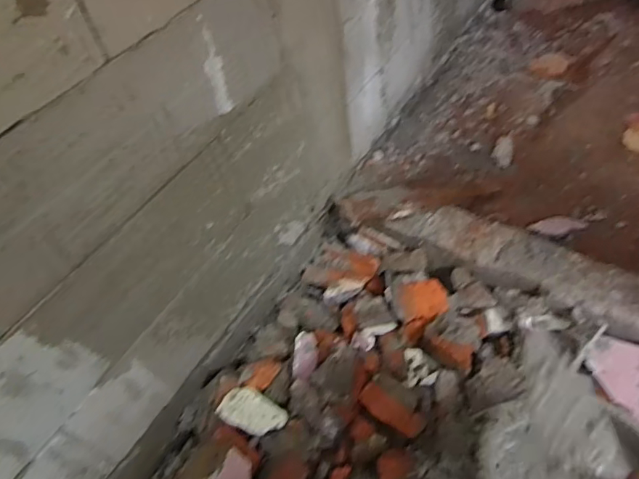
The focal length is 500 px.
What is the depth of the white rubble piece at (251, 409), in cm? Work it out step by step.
Opposite edges: (226, 394), (279, 429)
True size ≈ 11.8 cm
Apparent size = √((279 − 226)² + (429 − 394)²) = 64 px
Depth = focal length × true size / apparent size = 500 × 11.8 / 64 = 92.2 cm
